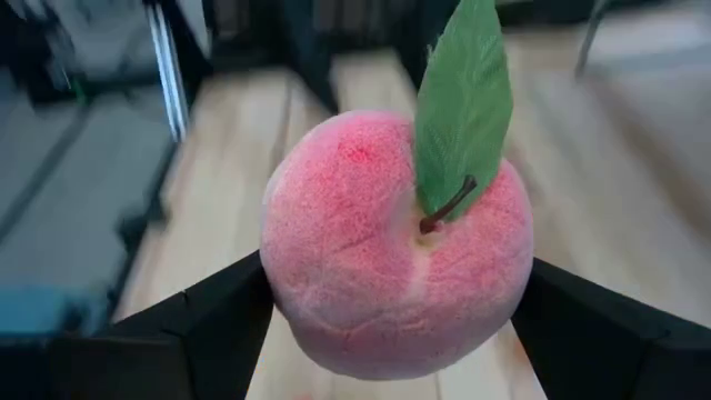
how far away is the surface at 212,132 from the surface at 312,339

About 44.4 centimetres

Which sits in front relative to the camera, the surface at 477,370 or the surface at 212,132?

The surface at 477,370

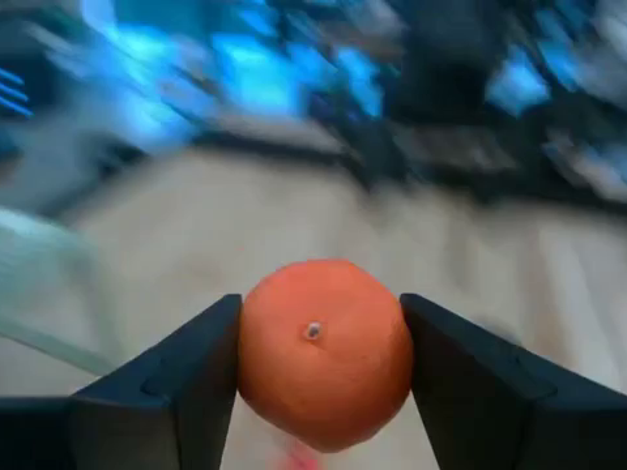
how far away is the surface at 35,330 from the surface at 480,50

About 43.7 centimetres

Which sits in front relative to the camera, the surface at 35,330 or the surface at 225,231?

The surface at 35,330

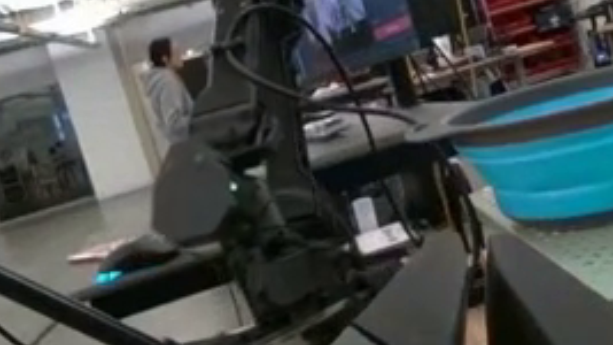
how far away is the surface at 106,8 from the surface at 602,208

About 437.8 centimetres

Which sits in front relative to the camera, the surface at 506,116 or the surface at 102,304?

The surface at 506,116

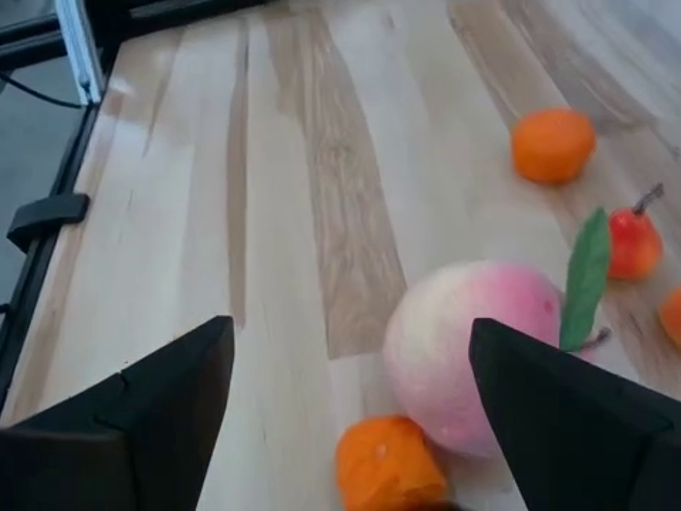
how far away is the surface at 375,138 from the surface at 209,305

About 16.1 centimetres

Which sits in front relative to the camera, the surface at 375,138 or the surface at 541,115?

The surface at 541,115

